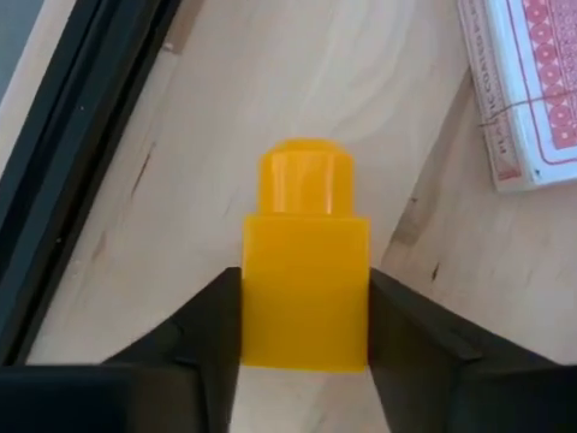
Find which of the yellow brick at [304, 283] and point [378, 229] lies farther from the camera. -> point [378, 229]
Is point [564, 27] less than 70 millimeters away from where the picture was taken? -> nope
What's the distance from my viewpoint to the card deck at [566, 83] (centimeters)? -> 10.5 centimeters
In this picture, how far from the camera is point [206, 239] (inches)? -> 4.9 inches
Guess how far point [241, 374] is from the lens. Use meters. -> 0.125 meters
